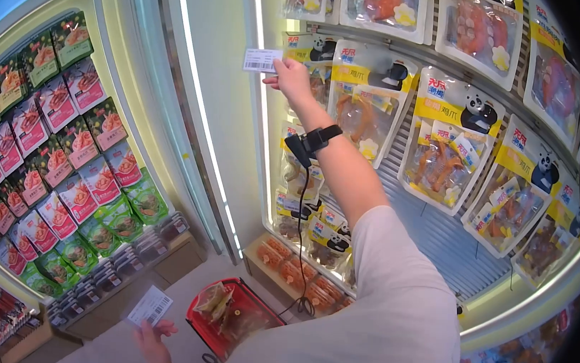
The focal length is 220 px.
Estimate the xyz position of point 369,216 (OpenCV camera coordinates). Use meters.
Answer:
(0.123, 0.053, 0.321)

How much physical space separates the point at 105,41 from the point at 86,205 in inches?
32.98

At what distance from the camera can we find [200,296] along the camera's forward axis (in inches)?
36.53

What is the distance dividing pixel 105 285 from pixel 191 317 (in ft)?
2.15

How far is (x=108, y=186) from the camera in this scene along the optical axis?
872mm

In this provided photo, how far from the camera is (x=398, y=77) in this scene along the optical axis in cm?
41.9

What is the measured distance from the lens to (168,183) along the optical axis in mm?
1433

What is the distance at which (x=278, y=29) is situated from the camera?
611mm

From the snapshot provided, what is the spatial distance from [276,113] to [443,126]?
1.980 ft

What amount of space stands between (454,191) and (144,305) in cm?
67.6

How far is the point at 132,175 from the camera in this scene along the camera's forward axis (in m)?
1.00

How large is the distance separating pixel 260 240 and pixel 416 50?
1.16m

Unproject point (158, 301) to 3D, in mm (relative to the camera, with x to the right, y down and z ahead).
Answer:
(-232, 218, 303)

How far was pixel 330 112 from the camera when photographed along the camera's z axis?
0.59m

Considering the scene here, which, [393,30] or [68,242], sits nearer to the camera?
[393,30]

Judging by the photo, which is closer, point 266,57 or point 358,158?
point 358,158

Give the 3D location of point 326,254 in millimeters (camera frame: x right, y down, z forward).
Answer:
(168, 328, 952)

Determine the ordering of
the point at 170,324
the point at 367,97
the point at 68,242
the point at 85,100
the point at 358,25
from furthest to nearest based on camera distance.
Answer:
the point at 68,242
the point at 85,100
the point at 367,97
the point at 358,25
the point at 170,324

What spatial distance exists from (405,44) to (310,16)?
0.25m

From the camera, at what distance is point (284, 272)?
109.6cm

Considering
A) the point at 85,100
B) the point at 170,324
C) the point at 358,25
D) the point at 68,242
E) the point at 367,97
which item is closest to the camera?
the point at 170,324

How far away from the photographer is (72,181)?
2.302 feet

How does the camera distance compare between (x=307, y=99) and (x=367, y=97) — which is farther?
(x=367, y=97)
